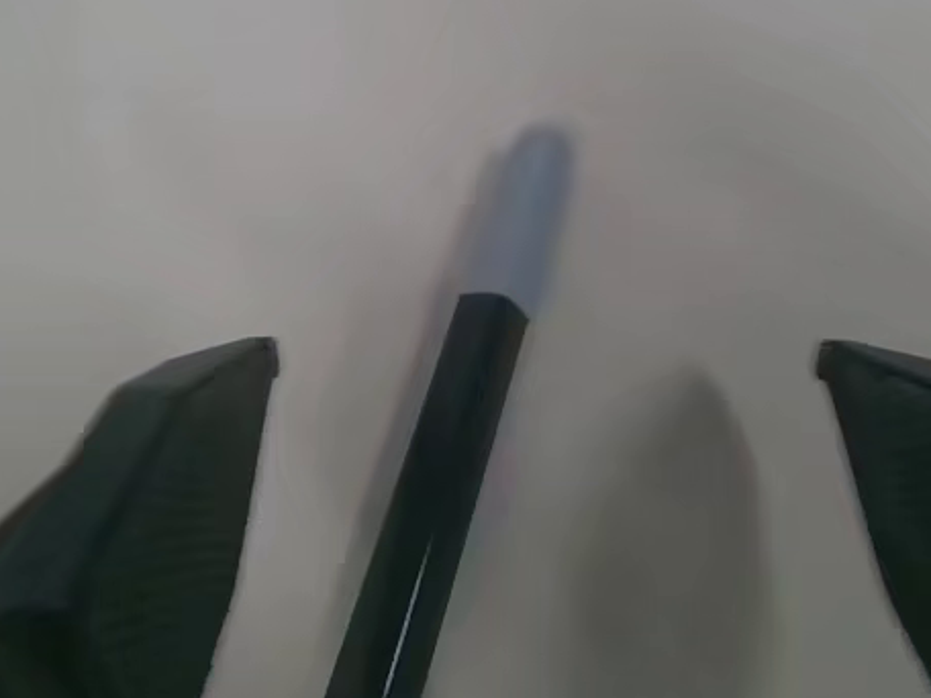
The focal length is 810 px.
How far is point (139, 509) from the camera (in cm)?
6.3
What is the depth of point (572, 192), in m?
0.14
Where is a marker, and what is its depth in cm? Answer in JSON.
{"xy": [378, 678], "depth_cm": 9.2}
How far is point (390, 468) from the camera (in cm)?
11.5
